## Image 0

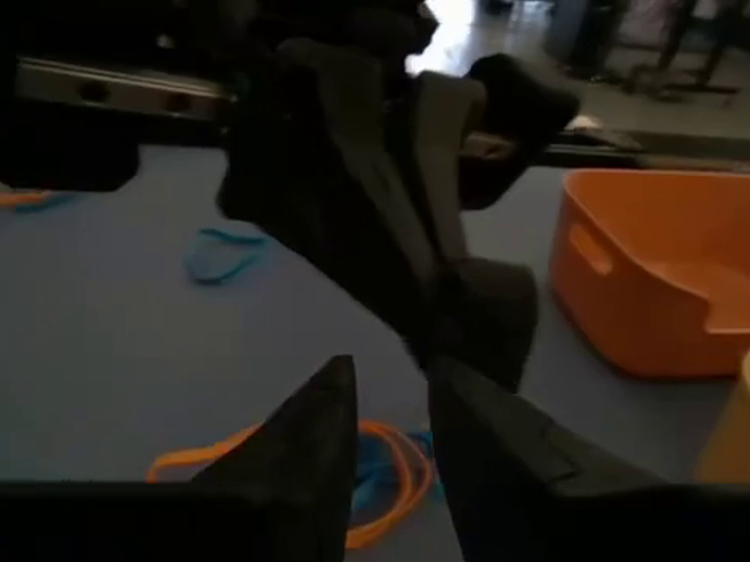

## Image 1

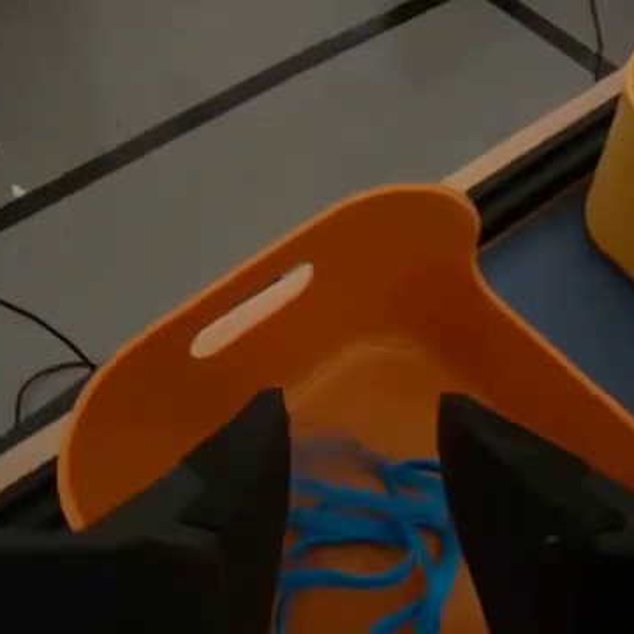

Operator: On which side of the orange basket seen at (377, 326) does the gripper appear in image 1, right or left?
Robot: left
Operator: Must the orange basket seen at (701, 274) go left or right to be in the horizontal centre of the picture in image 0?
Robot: left
